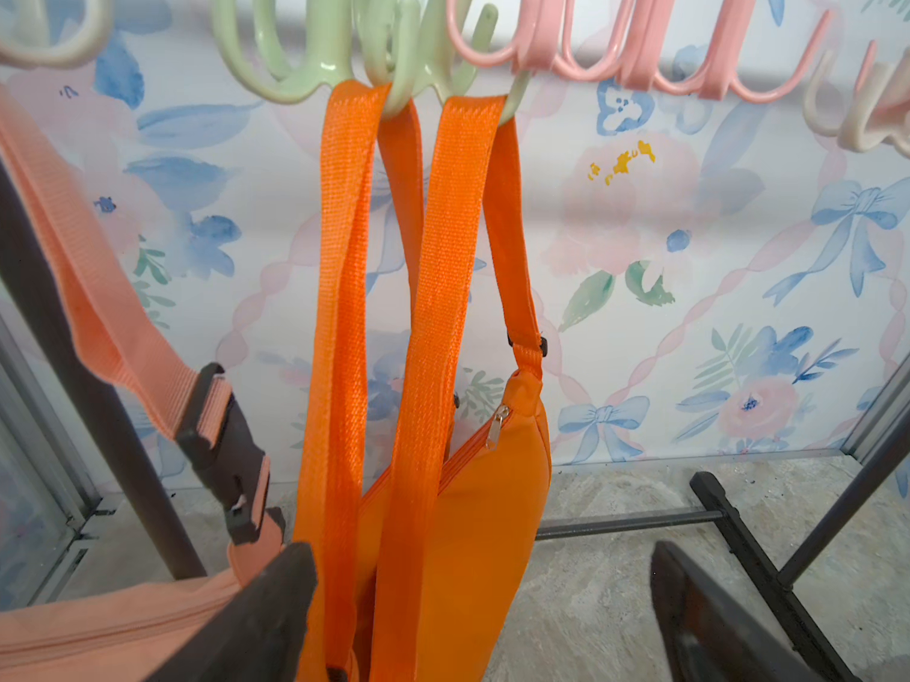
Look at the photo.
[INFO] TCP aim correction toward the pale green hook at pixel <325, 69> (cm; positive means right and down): -6, -10
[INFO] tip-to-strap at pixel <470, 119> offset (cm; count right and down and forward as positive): -1, -9, 10
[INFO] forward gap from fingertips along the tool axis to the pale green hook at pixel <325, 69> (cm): 11
